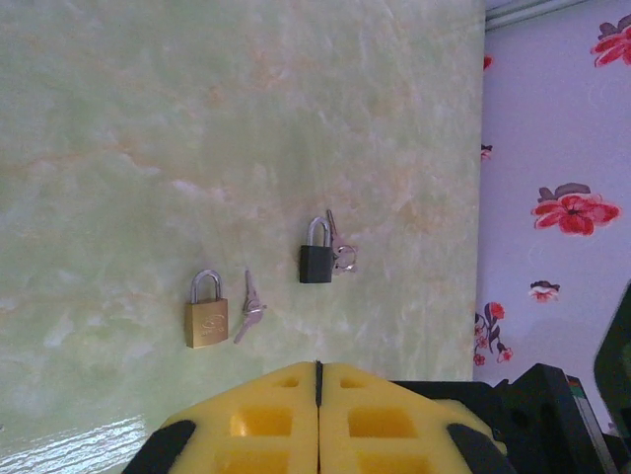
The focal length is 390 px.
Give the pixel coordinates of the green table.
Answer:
(197, 118)

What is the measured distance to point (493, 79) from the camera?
0.723 metres

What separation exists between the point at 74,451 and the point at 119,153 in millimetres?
138

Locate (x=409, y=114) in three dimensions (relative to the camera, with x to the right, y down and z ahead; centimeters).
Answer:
(10.8, -14.0, 44.3)

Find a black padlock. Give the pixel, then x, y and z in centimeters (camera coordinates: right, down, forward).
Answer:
(316,259), at (0.1, 1.7, 29.2)

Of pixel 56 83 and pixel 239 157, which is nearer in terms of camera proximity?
pixel 56 83

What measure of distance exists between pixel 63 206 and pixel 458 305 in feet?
1.791

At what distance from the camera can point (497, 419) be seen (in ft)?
0.382

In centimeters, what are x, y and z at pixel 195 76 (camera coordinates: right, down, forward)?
(-6.8, -9.1, 22.0)

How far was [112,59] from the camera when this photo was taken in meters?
0.184

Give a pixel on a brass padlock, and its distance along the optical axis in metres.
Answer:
(205, 318), 0.216 metres

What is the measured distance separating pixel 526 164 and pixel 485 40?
25.6cm

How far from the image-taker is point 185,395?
0.217 m

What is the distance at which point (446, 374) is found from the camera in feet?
1.796

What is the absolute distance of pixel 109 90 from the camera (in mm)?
183

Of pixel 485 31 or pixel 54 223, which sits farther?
pixel 485 31

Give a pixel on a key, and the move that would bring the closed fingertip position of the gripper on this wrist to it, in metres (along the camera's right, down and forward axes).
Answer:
[248,311], offset (-0.044, 0.018, 0.154)

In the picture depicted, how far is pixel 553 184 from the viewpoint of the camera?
648mm

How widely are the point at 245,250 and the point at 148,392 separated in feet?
0.320

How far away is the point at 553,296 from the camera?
0.634m

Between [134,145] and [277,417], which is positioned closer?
[277,417]
